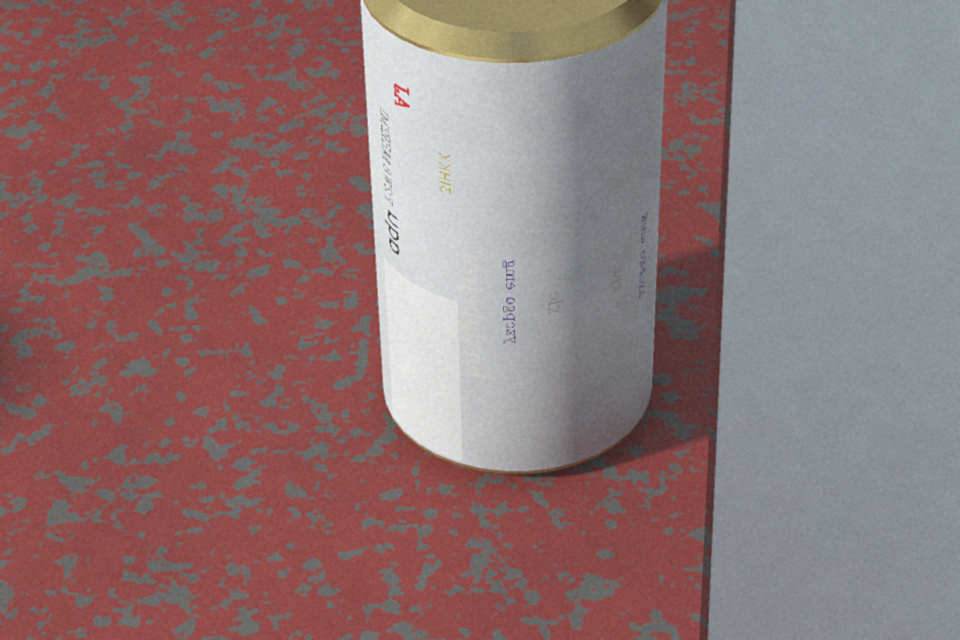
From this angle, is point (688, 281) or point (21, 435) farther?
point (688, 281)

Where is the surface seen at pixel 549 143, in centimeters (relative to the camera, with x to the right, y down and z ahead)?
(1.5, -3.7, 46.5)

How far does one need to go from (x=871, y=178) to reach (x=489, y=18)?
153.3 cm

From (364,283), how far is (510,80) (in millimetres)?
144

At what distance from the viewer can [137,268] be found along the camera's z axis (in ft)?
1.95

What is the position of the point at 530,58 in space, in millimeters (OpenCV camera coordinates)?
(10, -53, 451)

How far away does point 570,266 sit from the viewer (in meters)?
0.49

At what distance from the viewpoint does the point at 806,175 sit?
1.96 m

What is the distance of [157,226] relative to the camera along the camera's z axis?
0.61 m

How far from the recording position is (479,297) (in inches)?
19.32

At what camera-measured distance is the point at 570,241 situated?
0.48m

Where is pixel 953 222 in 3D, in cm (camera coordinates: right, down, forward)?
(40.5, -8.3, 189.6)

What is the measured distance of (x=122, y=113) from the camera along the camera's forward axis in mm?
655

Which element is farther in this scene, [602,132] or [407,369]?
[407,369]

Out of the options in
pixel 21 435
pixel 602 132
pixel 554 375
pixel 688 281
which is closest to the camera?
pixel 602 132

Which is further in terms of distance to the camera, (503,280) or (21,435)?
(21,435)

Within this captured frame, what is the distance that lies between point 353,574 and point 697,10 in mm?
265

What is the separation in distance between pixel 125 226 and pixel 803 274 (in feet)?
4.22

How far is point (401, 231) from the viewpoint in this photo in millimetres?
493

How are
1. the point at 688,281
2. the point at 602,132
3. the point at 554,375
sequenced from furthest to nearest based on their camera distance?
the point at 688,281 → the point at 554,375 → the point at 602,132

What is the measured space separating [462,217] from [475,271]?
0.047 feet

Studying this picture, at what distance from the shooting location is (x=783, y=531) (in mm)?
1603

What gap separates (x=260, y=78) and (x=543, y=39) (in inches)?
9.09
